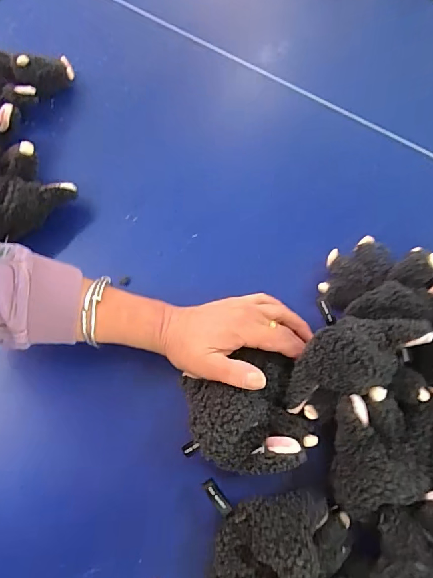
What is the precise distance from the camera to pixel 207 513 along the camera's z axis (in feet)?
1.118

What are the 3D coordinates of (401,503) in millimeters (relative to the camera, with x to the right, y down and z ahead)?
(143, 164, 277)

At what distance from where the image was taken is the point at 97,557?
0.337 m

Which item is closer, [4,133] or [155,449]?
[155,449]

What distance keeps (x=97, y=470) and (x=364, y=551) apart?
0.249m

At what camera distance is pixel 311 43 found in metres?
0.644

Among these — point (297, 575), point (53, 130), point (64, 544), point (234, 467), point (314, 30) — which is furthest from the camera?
point (314, 30)

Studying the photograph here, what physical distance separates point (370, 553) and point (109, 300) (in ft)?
1.014

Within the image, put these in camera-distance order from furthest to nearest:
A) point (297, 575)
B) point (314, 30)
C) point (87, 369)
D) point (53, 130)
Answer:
point (314, 30), point (53, 130), point (87, 369), point (297, 575)

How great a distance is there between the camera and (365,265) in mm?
389

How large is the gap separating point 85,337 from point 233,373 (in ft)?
0.483

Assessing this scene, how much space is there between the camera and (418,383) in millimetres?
322

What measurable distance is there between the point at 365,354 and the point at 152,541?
0.807 feet

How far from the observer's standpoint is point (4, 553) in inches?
13.67

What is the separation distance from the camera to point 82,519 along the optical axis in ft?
1.172

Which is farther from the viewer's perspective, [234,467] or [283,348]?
[283,348]

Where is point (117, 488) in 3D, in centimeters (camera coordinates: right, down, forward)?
(-9.0, 18.7, 36.5)

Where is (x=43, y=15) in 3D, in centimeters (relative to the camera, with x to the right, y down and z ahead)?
(-29.6, -47.7, 69.6)

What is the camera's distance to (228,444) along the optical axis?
309 mm

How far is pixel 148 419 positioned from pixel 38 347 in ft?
0.468

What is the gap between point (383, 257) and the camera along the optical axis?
382 mm

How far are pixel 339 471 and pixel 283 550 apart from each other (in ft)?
0.251

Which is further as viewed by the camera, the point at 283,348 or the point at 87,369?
the point at 87,369
